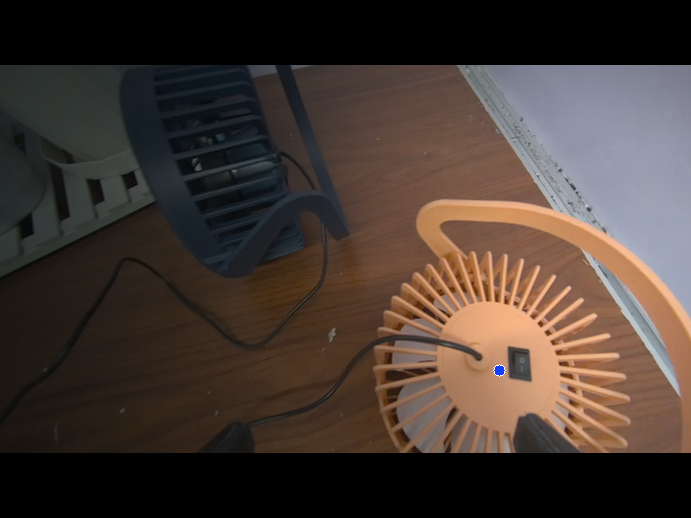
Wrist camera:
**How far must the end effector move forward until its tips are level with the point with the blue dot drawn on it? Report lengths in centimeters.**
4.1 centimetres

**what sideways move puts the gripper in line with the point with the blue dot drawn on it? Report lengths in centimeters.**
right: 6.1 centimetres

